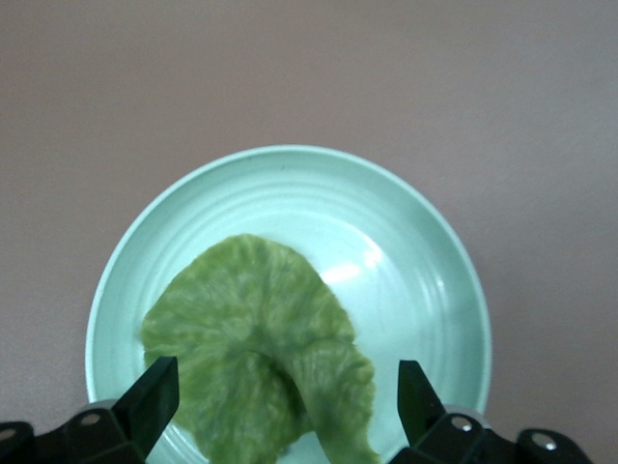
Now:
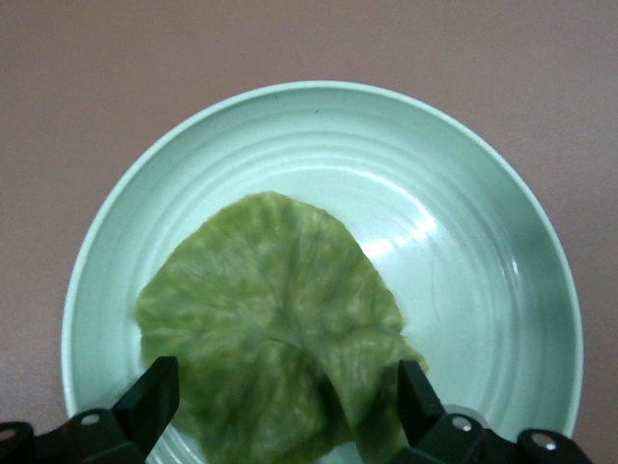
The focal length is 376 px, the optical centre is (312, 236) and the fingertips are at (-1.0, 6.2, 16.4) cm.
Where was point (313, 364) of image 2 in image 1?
[282, 369]
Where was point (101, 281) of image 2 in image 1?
[114, 309]
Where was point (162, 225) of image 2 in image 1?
[161, 261]
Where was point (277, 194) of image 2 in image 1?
[252, 236]
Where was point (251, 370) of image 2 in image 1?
[233, 376]
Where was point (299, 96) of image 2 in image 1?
[268, 157]
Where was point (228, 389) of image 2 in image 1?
[215, 391]
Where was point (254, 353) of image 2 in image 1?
[235, 362]
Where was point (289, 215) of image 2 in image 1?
[262, 251]
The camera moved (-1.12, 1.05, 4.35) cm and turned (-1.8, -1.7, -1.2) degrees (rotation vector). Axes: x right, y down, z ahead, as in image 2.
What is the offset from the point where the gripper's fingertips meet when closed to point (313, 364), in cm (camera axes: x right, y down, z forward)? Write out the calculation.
Same point in image 1: (282, 369)
Lens distortion: small
Without the rotation = (282, 369) rotated by (1.8, 1.7, 1.2) degrees = (291, 355)
Shift in x = 291 - 313 = -22 px
Pixels from centre = 291 - 312 = -21 px
Depth = (focal length × move right - pixels from centre × move ahead) / shift = (376 × (-1.12) - (-21) × 4.35) / (-22) = (-421.12 - (-91.35)) / (-22) = -329.77 / (-22) = 15.0 cm
Right of the camera = (x - centre x) × depth / focal length = (313 - 312) × 15.0 / 376 = 0.0 cm
Down from the camera = (y - centre y) × depth / focal length = (364 - 236) × 15.0 / 376 = 5.1 cm
From the fingertips = (right, down, depth) - fingertips = (0.0, 5.1, 15.0) - (-1.0, 6.2, 16.4) = (1.0, -1.1, -1.4) cm
Between the fingers? maybe
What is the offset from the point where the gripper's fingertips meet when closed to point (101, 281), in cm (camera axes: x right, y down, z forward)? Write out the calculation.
Same point in image 1: (114, 309)
Lens distortion: small
Without the rotation = (114, 309) rotated by (1.8, 1.7, 1.2) degrees = (128, 292)
Shift in x = 128 - 101 = 27 px
Pixels from centre = 128 - 312 = -184 px
Depth = (focal length × move right - pixels from centre × move ahead) / shift = (376 × (-1.12) - (-184) × 4.35) / 27 = (-421.12 - (-800.4)) / 27 = 379.28 / 27 = 14.0 cm
Right of the camera = (x - centre x) × depth / focal length = (101 - 312) × 14.0 / 376 = -7.9 cm
Down from the camera = (y - centre y) × depth / focal length = (281 - 236) × 14.0 / 376 = 1.7 cm
From the fingertips = (right, down, depth) - fingertips = (-7.9, 1.7, 14.0) - (-1.0, 6.2, 16.4) = (-6.9, -4.5, -2.4) cm
Between the fingers? no
